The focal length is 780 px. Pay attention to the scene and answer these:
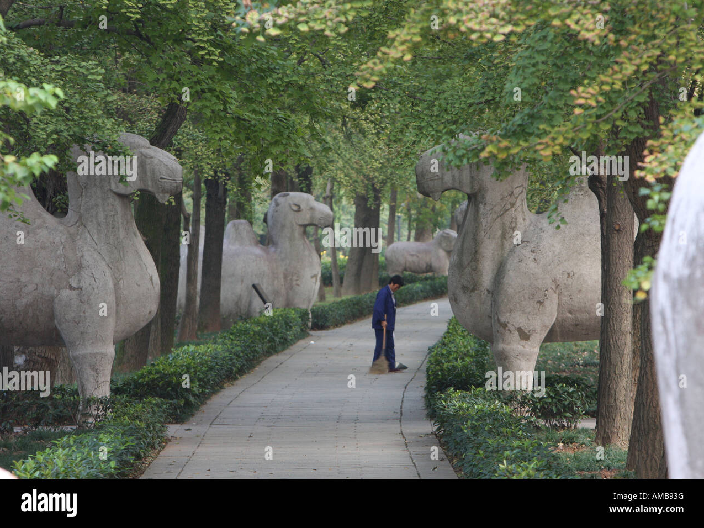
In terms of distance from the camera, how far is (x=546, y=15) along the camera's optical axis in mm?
5148

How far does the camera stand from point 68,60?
27.8ft

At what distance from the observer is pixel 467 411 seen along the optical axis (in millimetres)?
8843

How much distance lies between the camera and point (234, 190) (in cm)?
2236

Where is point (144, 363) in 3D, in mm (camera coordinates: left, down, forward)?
(4068, 1942, 15298)

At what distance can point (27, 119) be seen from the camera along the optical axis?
8509mm

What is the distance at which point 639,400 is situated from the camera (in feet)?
22.6

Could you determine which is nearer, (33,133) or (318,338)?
(33,133)

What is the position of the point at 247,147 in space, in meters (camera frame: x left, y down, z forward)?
(1.43, -1.60, 10.69)

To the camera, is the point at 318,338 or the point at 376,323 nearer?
the point at 376,323

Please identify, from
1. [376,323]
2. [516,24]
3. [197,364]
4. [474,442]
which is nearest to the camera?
[516,24]

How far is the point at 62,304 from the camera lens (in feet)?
31.7

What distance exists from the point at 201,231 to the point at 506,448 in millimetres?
20251

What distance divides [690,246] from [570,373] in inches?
512

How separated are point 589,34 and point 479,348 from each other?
964cm

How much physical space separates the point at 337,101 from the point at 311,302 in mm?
8961

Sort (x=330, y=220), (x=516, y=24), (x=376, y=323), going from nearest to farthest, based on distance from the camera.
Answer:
1. (x=516, y=24)
2. (x=376, y=323)
3. (x=330, y=220)

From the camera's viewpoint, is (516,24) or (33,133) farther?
(33,133)

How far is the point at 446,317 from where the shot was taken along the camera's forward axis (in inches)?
1165

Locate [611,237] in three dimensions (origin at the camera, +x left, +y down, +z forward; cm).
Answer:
(-295, -30, 887)

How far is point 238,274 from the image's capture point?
21.2 meters

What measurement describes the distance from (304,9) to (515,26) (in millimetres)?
1486
